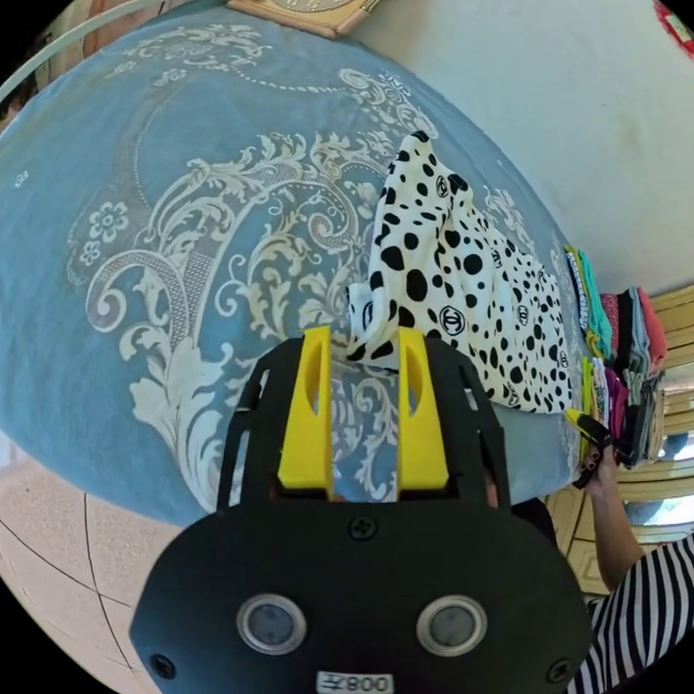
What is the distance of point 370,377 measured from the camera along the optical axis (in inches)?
10.45

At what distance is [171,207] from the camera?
0.20m

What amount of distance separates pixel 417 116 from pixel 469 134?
0.905 ft

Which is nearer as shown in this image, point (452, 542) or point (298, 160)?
point (452, 542)

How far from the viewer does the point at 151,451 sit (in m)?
0.15

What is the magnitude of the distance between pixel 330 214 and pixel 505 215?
0.57 meters

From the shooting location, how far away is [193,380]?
18.4 cm

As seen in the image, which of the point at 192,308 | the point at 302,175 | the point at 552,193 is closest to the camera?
the point at 192,308

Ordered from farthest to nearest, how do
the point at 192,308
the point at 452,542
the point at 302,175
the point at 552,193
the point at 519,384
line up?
the point at 552,193 → the point at 519,384 → the point at 302,175 → the point at 192,308 → the point at 452,542

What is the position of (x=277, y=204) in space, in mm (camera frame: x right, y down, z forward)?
(-80, -159, 248)

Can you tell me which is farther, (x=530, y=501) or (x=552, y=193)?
(x=552, y=193)

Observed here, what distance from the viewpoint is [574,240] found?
968 mm

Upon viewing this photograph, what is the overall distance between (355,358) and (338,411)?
0.179 ft

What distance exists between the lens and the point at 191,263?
0.20 m

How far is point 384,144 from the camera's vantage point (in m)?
0.37

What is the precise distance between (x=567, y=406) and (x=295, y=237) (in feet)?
2.40

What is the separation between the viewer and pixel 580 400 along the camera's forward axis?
0.65m

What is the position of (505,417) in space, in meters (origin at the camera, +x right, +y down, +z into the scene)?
(0.278, 0.127, 0.376)

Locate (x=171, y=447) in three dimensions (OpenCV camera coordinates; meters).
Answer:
(-0.142, 0.081, 0.164)

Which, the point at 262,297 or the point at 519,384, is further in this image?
the point at 519,384

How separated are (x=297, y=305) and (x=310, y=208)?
0.420 feet

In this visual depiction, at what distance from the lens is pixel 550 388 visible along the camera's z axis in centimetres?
47.7

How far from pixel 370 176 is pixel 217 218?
243mm
